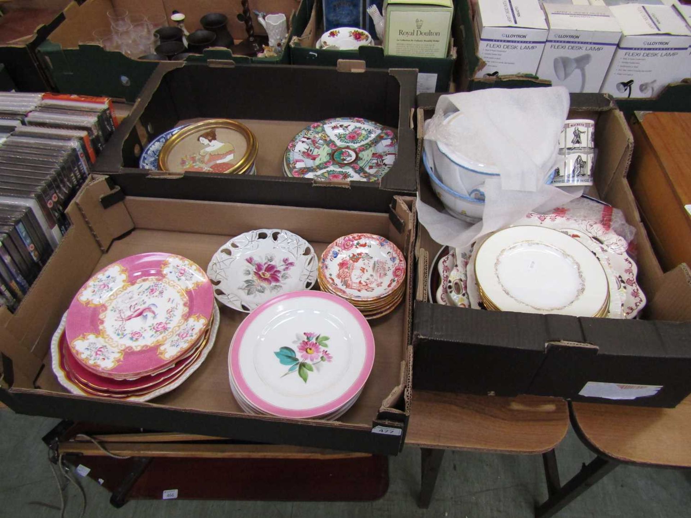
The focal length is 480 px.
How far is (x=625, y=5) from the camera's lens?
121 centimetres

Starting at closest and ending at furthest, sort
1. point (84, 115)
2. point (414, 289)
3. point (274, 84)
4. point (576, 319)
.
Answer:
1. point (576, 319)
2. point (414, 289)
3. point (84, 115)
4. point (274, 84)

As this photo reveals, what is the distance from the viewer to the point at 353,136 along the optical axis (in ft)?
4.23

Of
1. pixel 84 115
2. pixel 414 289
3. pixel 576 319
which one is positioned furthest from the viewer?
pixel 84 115

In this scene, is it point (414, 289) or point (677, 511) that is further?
point (677, 511)

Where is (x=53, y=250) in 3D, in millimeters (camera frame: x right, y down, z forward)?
(-627, -19, 1021)

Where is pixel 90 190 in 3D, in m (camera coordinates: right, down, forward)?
(-0.54, -0.14, 1.01)

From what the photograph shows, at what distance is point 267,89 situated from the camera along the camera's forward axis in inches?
52.1

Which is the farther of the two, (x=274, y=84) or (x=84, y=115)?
(x=274, y=84)

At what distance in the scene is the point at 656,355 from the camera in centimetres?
69

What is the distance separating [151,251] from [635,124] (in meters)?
1.17

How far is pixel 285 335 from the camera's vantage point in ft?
3.05

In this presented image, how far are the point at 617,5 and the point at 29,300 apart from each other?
152 cm

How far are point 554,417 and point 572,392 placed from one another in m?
0.07

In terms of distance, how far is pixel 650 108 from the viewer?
49.4 inches

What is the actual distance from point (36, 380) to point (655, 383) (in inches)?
42.9

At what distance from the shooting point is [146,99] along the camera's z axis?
3.94ft

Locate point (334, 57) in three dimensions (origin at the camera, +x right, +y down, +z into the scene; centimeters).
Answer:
(-3, -55, 130)

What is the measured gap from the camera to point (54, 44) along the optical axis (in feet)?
4.41

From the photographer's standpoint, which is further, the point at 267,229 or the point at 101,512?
the point at 101,512

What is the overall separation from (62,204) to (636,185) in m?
1.27

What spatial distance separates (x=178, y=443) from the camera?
1.23m

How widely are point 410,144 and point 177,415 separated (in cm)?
71
